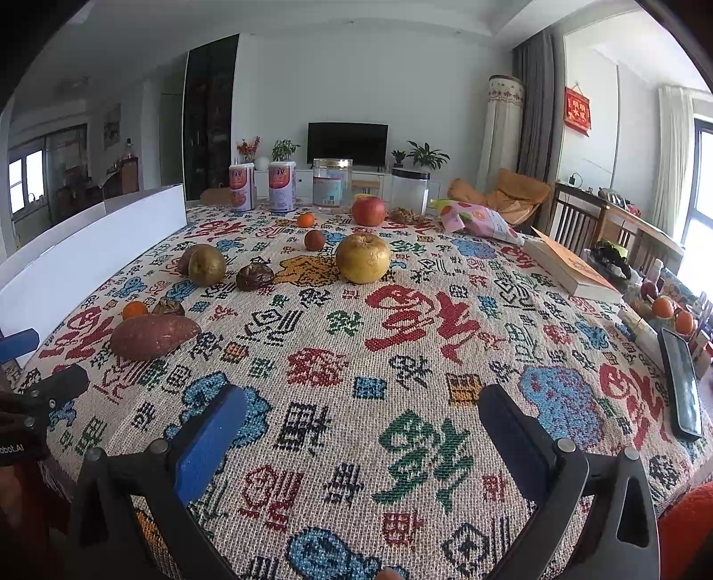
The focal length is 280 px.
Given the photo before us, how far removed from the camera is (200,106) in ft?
7.61

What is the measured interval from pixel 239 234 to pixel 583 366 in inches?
22.02

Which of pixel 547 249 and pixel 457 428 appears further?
pixel 547 249

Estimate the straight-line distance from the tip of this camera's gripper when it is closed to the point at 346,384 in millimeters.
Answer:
73

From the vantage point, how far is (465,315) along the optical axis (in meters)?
0.29

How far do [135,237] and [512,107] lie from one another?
10.184ft

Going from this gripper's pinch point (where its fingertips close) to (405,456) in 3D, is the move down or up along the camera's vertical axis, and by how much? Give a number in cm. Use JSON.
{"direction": "down", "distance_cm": 5.5}

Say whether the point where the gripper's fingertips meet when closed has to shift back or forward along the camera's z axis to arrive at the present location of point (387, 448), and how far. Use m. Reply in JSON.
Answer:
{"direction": "forward", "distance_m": 0.024}

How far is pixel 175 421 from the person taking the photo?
5.79 inches

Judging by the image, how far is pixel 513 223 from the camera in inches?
67.43

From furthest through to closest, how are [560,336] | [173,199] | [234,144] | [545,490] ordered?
[234,144], [173,199], [560,336], [545,490]

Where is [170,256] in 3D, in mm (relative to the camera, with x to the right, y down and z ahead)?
(-323, -86, 380)

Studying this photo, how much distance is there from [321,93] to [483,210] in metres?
2.89

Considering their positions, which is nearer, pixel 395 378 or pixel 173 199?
pixel 395 378

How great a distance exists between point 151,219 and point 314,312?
40.7 cm

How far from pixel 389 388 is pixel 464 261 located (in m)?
0.29

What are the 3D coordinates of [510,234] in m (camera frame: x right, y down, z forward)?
(0.331, -0.160, 0.528)

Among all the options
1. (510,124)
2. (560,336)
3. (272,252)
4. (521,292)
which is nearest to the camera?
(560,336)

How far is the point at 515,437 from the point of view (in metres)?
0.07

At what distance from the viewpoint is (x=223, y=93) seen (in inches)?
87.95

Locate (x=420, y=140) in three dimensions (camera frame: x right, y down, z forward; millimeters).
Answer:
(657, -1805, 2533)

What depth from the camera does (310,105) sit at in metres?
2.44

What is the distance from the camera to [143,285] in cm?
29.6

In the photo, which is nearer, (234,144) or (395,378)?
(395,378)

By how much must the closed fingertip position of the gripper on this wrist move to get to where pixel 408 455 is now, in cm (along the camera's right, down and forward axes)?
(2.8, 5.5, 2.0)

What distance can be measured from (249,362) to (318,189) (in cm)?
48.5

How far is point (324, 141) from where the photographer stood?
8.643 ft
